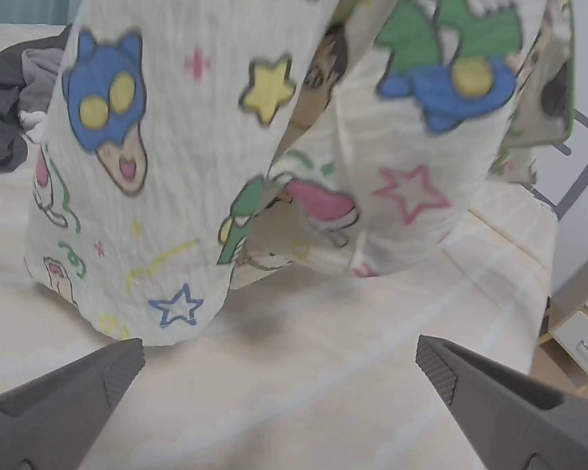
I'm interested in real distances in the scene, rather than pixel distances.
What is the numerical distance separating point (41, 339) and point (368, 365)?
265 millimetres

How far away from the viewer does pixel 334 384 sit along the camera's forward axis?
0.229 m

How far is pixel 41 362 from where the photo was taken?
0.496ft

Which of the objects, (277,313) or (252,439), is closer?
(252,439)

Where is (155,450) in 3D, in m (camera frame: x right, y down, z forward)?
(-0.082, 0.136, 0.148)

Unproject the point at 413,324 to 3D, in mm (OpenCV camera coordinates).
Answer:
(133, 102, 312)

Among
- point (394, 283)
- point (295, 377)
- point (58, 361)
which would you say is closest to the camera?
point (58, 361)

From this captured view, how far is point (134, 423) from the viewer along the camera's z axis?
15.5 cm

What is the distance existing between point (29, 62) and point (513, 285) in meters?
0.826

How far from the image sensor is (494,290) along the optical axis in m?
0.432

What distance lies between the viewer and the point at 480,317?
1.208 feet

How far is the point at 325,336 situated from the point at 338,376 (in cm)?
3.8

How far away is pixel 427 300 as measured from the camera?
0.353 metres

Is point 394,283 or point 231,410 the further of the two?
point 394,283

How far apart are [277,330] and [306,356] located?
0.106 ft

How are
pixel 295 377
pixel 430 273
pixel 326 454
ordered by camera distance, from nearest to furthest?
pixel 326 454, pixel 295 377, pixel 430 273

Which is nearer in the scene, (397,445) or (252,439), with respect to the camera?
(252,439)

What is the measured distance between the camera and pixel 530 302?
0.450 meters

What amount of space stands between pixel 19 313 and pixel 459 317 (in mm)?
459

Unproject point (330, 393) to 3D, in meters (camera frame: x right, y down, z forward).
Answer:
(0.030, 0.128, 0.222)

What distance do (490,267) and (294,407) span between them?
0.456m

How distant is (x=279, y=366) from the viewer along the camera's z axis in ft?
0.736

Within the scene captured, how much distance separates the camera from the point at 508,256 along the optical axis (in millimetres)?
544
